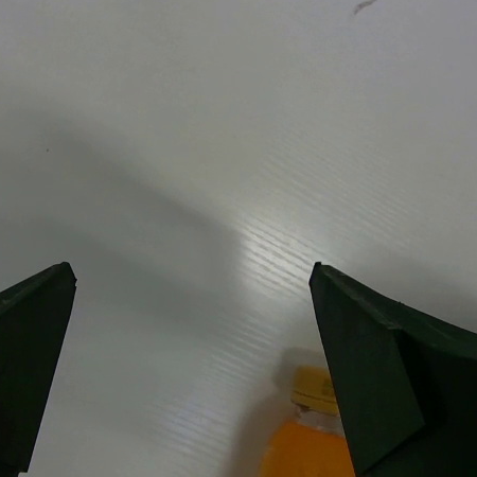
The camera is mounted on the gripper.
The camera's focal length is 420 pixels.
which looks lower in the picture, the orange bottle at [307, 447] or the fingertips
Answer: the orange bottle at [307, 447]
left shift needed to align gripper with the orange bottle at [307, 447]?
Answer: no
